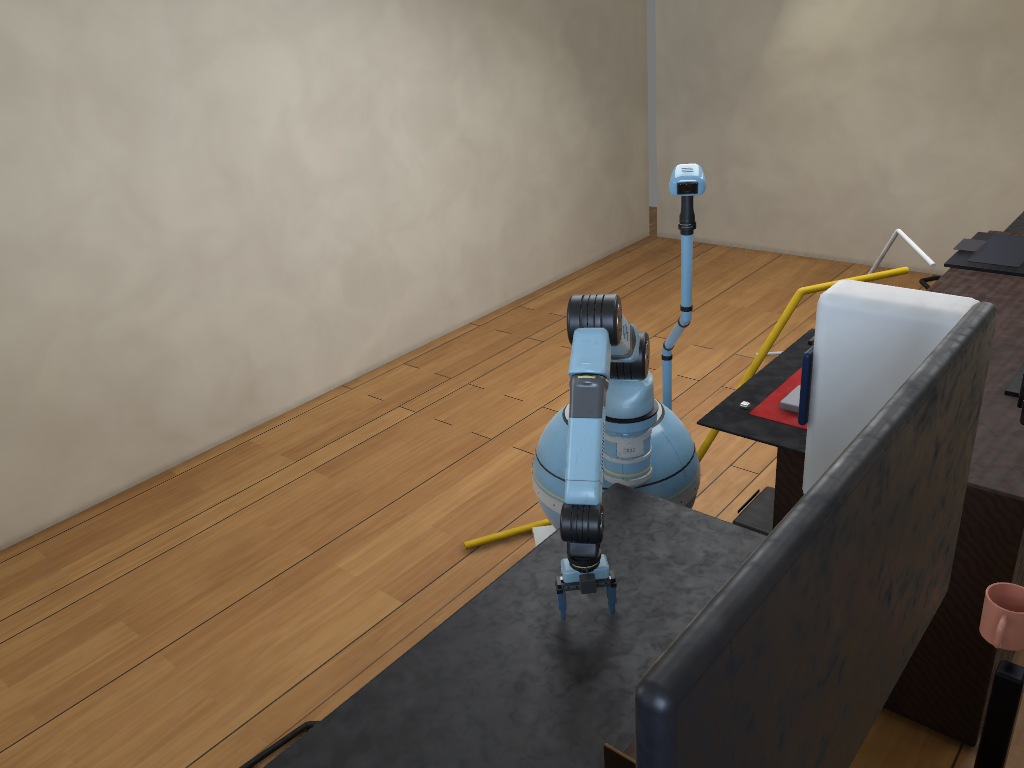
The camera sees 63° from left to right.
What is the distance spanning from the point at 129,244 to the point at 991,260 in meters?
3.52

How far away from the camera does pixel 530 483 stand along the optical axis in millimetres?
3604

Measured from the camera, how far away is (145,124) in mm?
3531

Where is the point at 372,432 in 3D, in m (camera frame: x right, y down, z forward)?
(-0.691, 0.240, 4.143)

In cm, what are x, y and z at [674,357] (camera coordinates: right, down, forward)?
(90.1, -14.7, 464.0)

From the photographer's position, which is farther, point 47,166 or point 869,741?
point 47,166

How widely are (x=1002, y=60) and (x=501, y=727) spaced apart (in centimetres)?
495.6

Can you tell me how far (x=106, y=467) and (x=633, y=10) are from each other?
15.095ft

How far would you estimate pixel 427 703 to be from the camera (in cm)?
160.6

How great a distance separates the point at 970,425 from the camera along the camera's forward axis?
120.7 centimetres

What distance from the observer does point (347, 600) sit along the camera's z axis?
3008mm

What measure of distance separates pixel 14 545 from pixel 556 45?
164.31 inches

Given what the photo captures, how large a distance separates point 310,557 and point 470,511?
2.167 ft

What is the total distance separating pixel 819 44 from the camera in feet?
17.66

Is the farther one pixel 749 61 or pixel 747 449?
pixel 749 61

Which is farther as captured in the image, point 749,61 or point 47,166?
point 749,61

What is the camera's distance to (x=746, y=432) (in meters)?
2.25

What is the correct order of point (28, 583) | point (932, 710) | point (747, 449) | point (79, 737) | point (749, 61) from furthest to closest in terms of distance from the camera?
point (749, 61)
point (747, 449)
point (28, 583)
point (79, 737)
point (932, 710)

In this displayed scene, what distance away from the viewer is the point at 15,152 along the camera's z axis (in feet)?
10.45

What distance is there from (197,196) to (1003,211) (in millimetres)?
4584

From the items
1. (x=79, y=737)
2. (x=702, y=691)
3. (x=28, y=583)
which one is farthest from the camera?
(x=28, y=583)

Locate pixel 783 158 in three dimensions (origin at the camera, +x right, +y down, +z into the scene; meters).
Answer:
(1.890, -1.570, 5.823)

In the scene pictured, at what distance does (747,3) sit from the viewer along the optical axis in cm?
558.0
